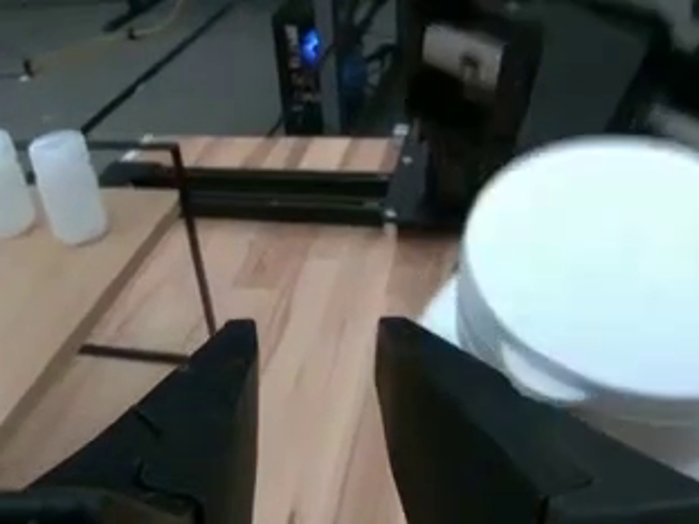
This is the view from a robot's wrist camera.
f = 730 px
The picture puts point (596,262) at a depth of 9.8 cm.
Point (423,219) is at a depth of 67.3 cm.
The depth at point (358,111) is 261.9 cm.
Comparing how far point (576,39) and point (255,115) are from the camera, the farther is point (255,115).
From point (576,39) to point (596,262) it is 8.1 cm.
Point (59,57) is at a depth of 406.2 cm.
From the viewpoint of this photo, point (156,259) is 67.7 cm away.
